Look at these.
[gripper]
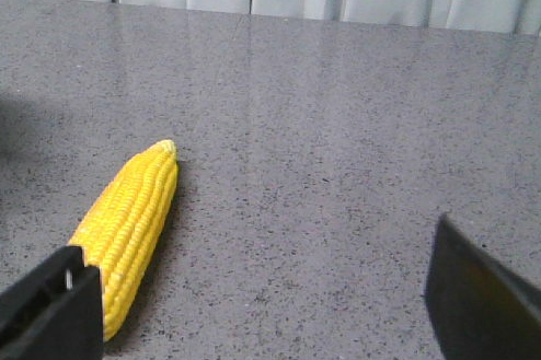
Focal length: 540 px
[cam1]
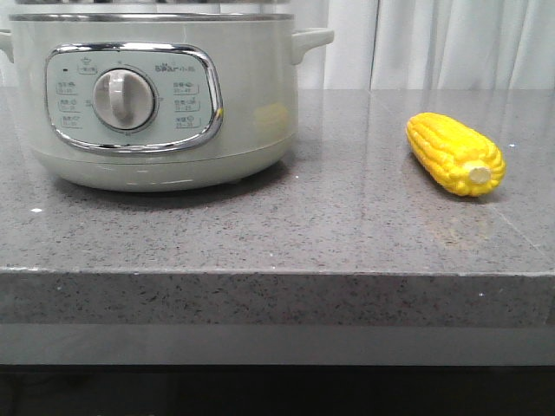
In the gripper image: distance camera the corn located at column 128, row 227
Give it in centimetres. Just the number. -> 33.3
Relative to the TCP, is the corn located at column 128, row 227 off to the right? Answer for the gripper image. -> no
